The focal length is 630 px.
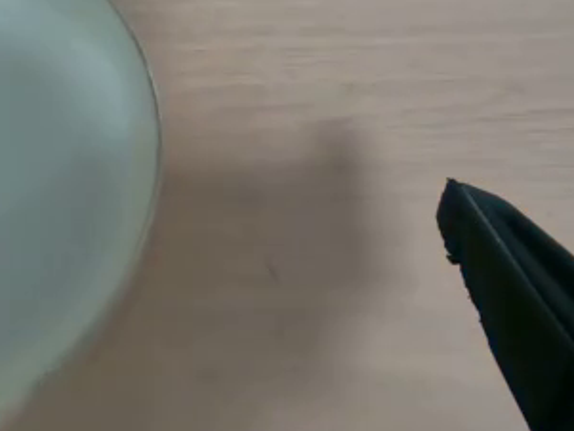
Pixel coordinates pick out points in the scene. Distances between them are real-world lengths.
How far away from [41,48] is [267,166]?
0.08m

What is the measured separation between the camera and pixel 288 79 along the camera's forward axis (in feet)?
0.61

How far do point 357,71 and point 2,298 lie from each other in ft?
0.39

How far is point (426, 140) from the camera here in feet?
0.59

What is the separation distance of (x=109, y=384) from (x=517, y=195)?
115mm

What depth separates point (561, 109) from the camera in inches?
7.26

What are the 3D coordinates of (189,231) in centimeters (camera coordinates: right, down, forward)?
(-2.7, 0.4, 16.8)

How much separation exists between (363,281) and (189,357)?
0.05 m

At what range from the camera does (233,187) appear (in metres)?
0.17

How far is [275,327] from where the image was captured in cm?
16.1

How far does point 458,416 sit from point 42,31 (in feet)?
0.51

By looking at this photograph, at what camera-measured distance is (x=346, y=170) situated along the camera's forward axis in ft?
0.58

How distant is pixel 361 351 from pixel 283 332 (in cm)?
1.9

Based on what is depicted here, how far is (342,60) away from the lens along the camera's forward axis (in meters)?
0.19

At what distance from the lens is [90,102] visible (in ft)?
0.58

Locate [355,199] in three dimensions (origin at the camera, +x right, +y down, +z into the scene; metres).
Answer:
(0.017, -0.004, 0.173)

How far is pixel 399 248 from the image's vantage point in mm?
169

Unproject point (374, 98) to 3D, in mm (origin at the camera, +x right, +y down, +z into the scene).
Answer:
(23, -33, 184)
